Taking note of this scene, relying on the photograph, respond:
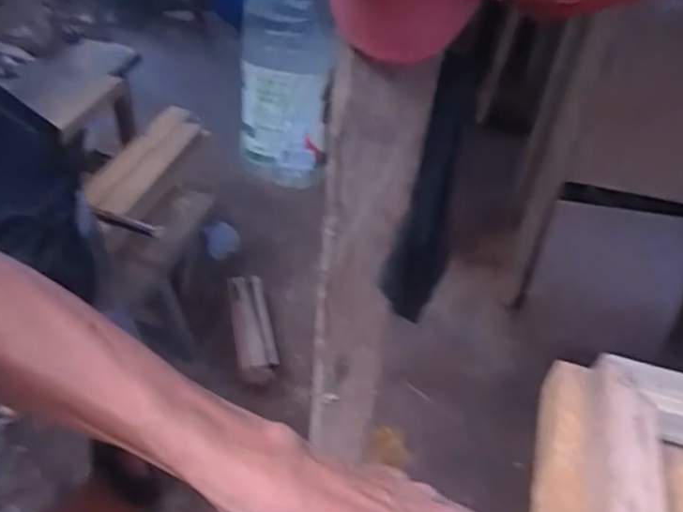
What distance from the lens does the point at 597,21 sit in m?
1.62

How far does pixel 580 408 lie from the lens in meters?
0.52

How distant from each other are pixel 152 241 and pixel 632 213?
4.398 feet

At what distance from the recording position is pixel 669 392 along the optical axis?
50.6 centimetres

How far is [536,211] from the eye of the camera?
2100mm

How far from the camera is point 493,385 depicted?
1835mm

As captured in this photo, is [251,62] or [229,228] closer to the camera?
[251,62]

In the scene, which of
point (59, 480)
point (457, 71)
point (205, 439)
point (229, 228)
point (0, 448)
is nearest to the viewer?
point (205, 439)

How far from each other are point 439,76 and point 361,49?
7.4 cm

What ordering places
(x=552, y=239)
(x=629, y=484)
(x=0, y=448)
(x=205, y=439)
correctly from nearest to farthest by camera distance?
(x=205, y=439) → (x=629, y=484) → (x=0, y=448) → (x=552, y=239)

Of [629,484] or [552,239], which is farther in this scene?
[552,239]

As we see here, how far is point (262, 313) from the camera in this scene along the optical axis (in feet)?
6.13

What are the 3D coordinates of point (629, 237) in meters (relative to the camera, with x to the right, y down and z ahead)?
(0.790, -0.052, 1.719)

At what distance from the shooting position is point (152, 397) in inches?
11.75

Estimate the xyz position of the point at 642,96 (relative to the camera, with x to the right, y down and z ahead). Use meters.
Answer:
(0.795, -0.426, 1.646)

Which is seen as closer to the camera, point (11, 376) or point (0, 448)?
point (11, 376)

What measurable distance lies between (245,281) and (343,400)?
3.595 feet

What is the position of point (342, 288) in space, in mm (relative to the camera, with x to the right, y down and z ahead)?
(1, 37, 713)

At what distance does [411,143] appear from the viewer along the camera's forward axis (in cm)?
57.4

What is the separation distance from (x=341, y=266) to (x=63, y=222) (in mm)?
424

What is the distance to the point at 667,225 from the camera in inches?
67.48

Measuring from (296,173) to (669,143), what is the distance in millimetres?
1445

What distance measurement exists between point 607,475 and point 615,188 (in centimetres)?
155.1
